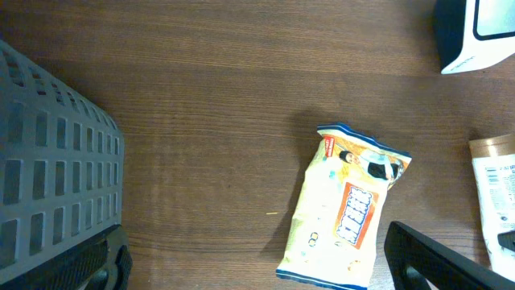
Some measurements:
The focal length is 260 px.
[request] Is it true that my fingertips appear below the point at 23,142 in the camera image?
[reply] Yes.
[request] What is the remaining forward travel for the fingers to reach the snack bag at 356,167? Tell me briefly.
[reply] 8.7 in.
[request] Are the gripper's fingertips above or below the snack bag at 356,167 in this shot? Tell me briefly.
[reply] In the shot, the gripper's fingertips are below the snack bag at 356,167.
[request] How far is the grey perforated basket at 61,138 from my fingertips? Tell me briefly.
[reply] Estimated at 7.5 in.
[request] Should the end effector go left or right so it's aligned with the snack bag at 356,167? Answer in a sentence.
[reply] That's right.
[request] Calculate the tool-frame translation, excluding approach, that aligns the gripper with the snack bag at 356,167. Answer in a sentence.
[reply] The gripper should go 5.0 in to the right and 4.0 in down.
